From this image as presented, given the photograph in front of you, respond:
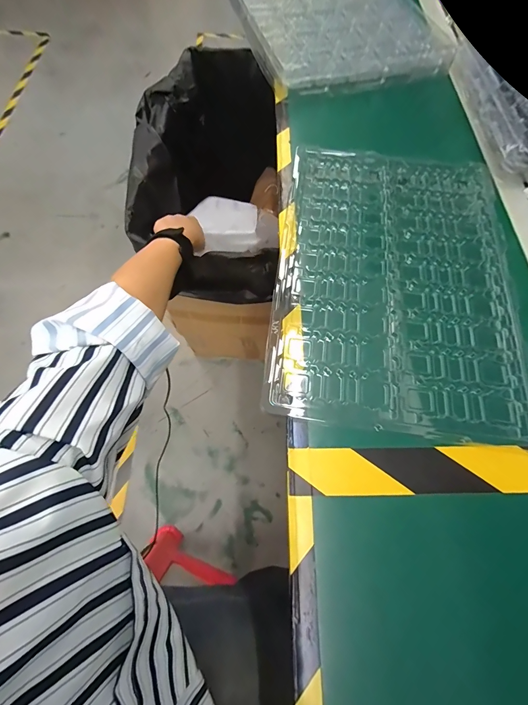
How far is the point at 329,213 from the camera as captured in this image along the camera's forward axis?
1.284 ft

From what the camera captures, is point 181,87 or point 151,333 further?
point 181,87

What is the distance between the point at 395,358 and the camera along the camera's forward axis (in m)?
0.327

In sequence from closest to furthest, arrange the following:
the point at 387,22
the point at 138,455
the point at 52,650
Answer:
the point at 52,650 → the point at 387,22 → the point at 138,455

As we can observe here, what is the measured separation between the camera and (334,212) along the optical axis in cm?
39.1

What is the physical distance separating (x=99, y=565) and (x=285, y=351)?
0.714 feet

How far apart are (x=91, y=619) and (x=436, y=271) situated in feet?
1.402

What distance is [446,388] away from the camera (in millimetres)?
318

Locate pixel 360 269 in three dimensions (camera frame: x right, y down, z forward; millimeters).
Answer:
(113, -98, 364)

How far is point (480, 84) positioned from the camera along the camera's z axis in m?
0.435

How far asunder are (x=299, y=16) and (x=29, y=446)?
788 mm

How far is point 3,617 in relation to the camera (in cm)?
14.6

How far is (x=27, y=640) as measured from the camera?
150 millimetres

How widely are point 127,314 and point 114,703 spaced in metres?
0.246

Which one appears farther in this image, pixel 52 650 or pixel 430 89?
pixel 430 89

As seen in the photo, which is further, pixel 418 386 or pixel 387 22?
pixel 387 22

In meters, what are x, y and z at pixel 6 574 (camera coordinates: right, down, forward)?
(-0.113, 0.097, 0.147)

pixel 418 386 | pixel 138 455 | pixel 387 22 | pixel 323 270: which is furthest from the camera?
pixel 138 455

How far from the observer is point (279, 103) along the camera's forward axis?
1.572 ft

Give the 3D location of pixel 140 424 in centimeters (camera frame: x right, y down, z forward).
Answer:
(-37.9, 21.6, 99.4)

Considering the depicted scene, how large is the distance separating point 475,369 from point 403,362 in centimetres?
7.5

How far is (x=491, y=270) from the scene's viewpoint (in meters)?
0.367

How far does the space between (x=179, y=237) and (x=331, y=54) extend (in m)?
0.422
